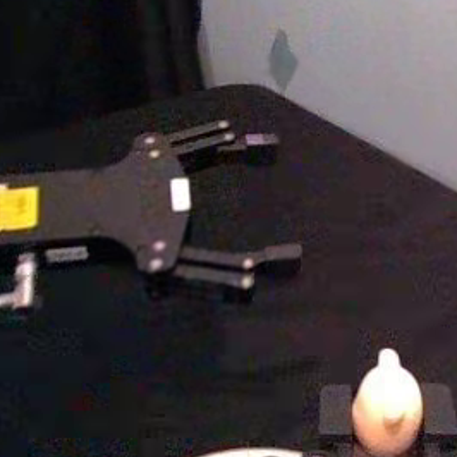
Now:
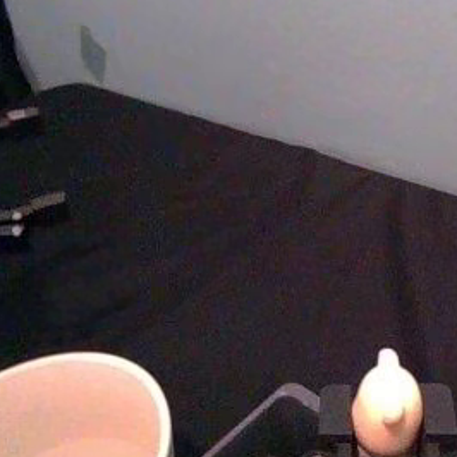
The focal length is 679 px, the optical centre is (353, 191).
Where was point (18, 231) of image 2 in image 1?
[247, 283]
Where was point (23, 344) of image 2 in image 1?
[196, 384]
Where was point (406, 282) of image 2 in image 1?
out of view
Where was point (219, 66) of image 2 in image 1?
[429, 106]
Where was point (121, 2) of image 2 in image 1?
[332, 17]
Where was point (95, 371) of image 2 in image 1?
out of view
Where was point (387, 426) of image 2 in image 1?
moved
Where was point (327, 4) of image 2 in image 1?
out of view
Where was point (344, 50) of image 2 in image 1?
out of view
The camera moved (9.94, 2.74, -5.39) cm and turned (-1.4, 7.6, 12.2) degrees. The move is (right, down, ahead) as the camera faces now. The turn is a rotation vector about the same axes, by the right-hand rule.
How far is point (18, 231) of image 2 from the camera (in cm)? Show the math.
In image 1: (247, 283)
Lens distortion: small
Corrected for the turn = (247, 283) rotated by (1.4, -7.6, -12.2) degrees = (174, 299)
Disparity in x = 174 - 18 = 156 px
Pixels from centre = 174 - 353 = -179 px
Depth = (focal length · move right - pixels from centre · move ahead) / disparity = (679 · 9.94 - (-179) · (-5.39)) / 156 = (6749.26 - 964.81) / 156 = 5784.45 / 156 = 37.1 cm
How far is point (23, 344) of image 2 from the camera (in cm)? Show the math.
In image 1: (196, 384)
Lens distortion: small
Corrected for the turn = (196, 384) rotated by (1.4, -7.6, -12.2) degrees = (145, 412)
Disparity in x = 145 - 23 = 122 px
Pixels from centre = 145 - 353 = -208 px
Depth = (focal length · move right - pixels from centre · move ahead) / disparity = (679 · 9.94 - (-208) · (-5.39)) / 122 = (6749.26 - 1121.12) / 122 = 5628.14 / 122 = 46.1 cm
